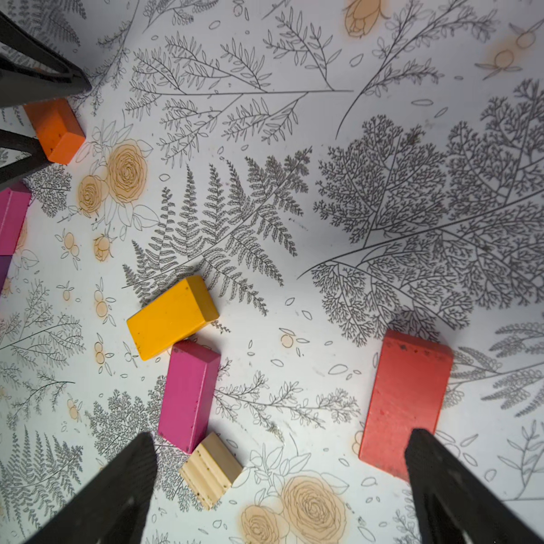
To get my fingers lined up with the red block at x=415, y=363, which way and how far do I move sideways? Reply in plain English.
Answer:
Should be 6.0cm to the right.
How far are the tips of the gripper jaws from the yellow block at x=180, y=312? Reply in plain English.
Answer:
About 11.5cm from the yellow block at x=180, y=312.
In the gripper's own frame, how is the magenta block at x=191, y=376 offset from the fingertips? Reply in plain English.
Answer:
The hand-frame displacement from the fingertips to the magenta block at x=191, y=376 is 5.5cm to the left, 4.9cm down and 7.8cm forward.
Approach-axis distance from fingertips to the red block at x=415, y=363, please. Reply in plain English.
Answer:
About 4.4cm along the axis.
